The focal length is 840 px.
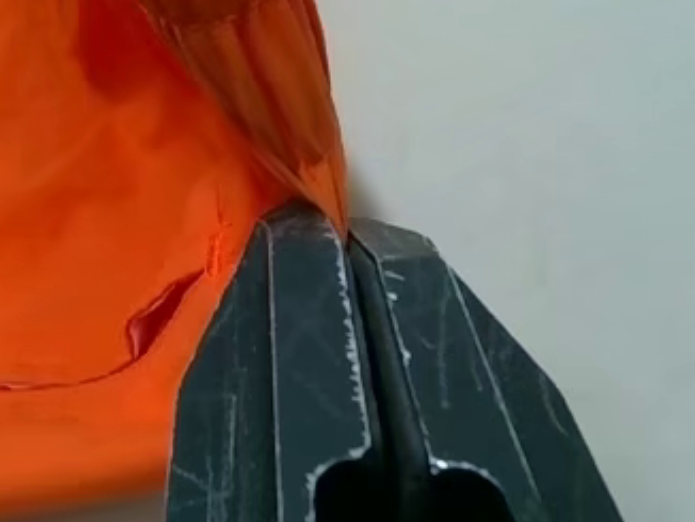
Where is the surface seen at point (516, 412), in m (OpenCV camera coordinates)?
(0.012, 0.011, 0.065)

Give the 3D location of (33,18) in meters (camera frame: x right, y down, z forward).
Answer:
(-0.080, -0.061, 0.203)

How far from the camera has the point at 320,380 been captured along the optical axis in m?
0.064

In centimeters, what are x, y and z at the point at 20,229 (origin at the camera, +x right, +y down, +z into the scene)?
(-7.0, -0.7, 17.5)

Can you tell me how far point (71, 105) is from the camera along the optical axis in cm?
19.0

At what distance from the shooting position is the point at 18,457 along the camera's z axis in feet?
0.473

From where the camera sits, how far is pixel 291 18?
0.079 m

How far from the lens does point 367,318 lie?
2.80 inches

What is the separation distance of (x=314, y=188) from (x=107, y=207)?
9.8cm

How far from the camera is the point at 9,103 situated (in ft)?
0.627

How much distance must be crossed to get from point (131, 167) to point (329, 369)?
127 mm

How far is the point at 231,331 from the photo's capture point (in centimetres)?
6.9

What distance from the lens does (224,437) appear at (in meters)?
0.061

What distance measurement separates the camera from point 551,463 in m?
0.062
